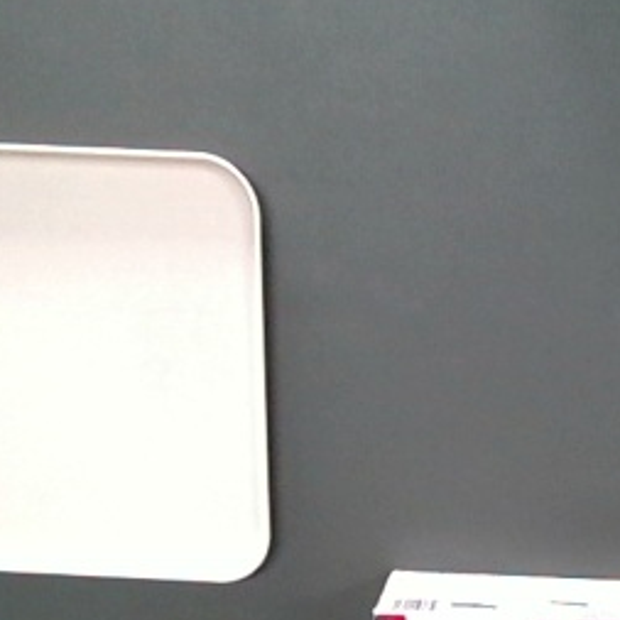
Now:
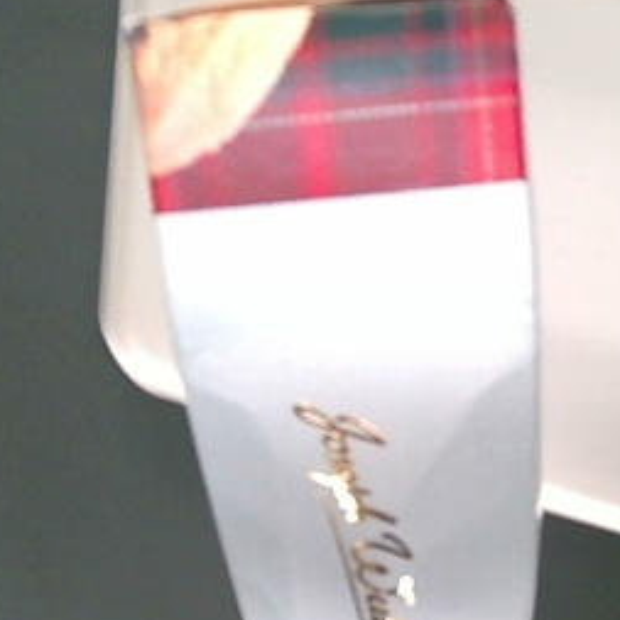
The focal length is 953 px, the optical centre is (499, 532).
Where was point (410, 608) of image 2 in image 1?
out of view
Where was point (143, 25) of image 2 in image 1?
moved
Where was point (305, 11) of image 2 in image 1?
moved
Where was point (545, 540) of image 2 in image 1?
[142, 607]
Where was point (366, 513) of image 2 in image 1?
out of view
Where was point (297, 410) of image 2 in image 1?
out of view
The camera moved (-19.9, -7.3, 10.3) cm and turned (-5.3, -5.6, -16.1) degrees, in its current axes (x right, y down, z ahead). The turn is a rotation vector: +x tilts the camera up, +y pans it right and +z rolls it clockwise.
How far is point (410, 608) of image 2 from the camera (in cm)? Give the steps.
In image 1: out of view, so can't triangulate
Depth by eye ≈ 10.2 cm
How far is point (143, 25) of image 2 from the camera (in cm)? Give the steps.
In image 1: it moved, so can't triangulate
Depth by eye ≈ 9.1 cm
